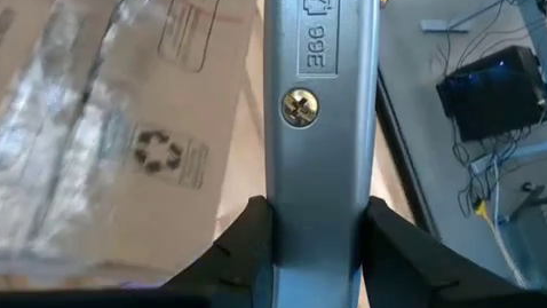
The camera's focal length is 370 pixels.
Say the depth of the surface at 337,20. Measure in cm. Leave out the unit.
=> 8.9
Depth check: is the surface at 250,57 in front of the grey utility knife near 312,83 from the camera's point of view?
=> no
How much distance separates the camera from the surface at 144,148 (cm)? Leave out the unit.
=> 19.5
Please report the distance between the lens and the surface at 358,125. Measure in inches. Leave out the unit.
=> 3.6
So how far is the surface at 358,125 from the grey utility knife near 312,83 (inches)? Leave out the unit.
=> 0.6
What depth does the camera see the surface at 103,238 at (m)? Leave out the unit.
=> 0.172
